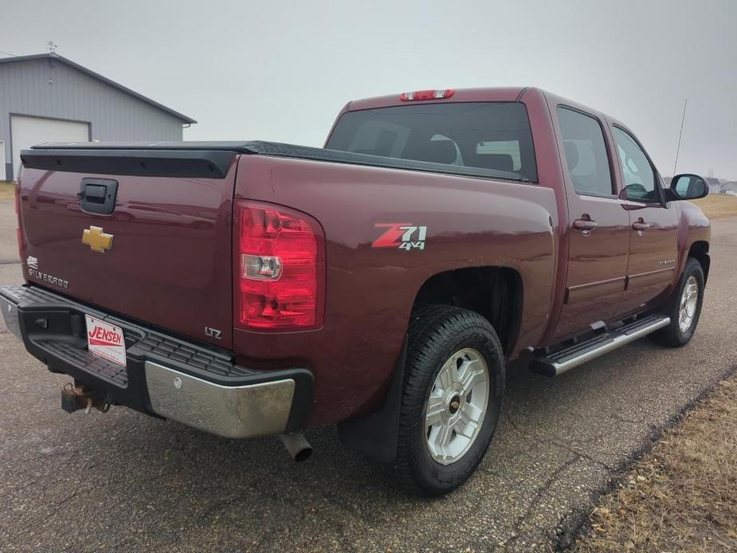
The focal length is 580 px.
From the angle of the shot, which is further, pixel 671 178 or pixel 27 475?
pixel 671 178

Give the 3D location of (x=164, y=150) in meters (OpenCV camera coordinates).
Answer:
(-0.73, -0.45, 2.09)

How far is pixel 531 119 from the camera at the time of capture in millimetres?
3309

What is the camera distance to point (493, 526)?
2.40 meters

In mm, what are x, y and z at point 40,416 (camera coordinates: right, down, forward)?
(-1842, 784, 3252)

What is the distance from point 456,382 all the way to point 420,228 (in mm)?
819

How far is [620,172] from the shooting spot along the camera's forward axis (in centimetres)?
401

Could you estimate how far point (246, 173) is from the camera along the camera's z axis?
188 cm

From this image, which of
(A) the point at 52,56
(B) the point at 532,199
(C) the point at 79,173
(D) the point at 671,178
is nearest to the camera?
(C) the point at 79,173

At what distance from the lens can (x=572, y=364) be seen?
11.0ft

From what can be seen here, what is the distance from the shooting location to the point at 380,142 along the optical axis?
3980 millimetres

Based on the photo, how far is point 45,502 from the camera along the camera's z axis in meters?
2.44

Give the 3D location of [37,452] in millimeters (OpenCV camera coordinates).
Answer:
(-1628, 865, 2854)

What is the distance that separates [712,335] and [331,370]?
199 inches

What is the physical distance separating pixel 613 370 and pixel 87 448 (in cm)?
373

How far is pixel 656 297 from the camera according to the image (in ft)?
15.9

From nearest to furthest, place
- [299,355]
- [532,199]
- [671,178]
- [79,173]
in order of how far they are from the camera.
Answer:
[299,355] < [79,173] < [532,199] < [671,178]

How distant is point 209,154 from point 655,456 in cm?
267

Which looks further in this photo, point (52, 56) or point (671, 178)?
point (52, 56)

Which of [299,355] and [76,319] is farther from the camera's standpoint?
[76,319]

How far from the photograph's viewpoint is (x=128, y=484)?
8.58ft

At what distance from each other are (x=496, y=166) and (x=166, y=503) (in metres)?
2.49

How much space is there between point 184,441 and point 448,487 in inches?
55.1
